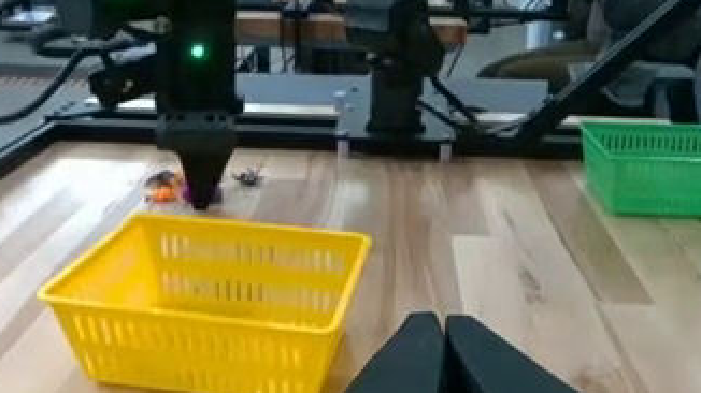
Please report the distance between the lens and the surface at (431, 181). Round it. 0.67 meters
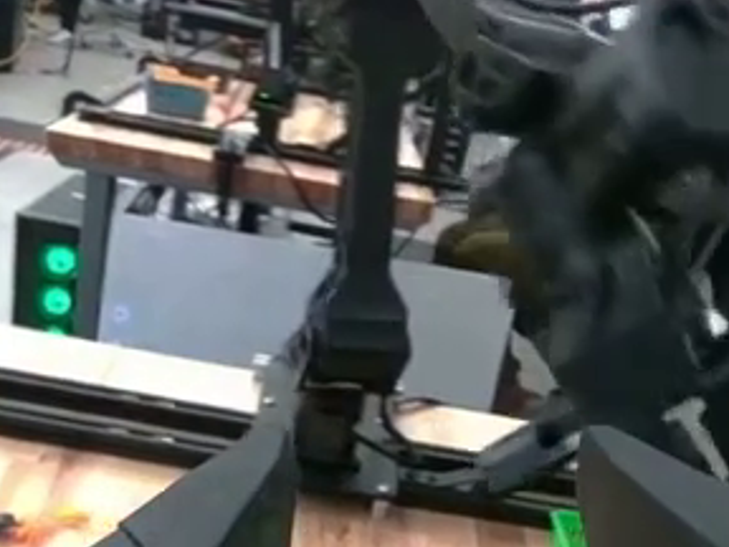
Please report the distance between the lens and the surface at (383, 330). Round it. 0.63 meters
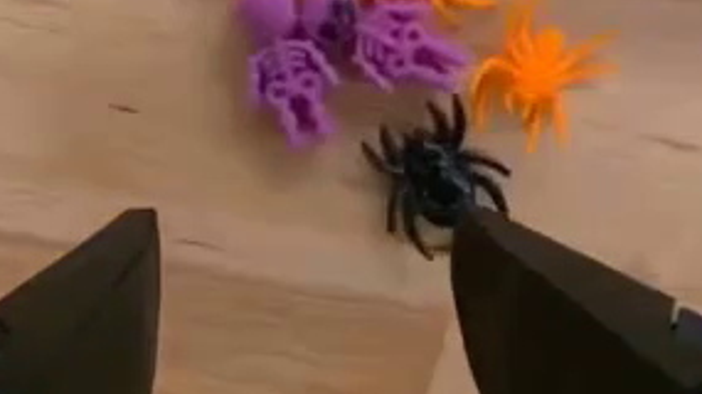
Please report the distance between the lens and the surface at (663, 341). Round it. 0.07 meters
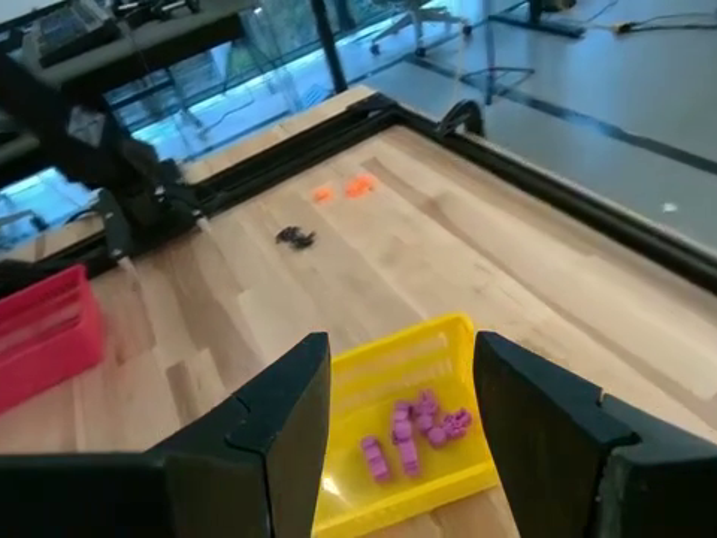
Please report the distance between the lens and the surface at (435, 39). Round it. 3.26 meters
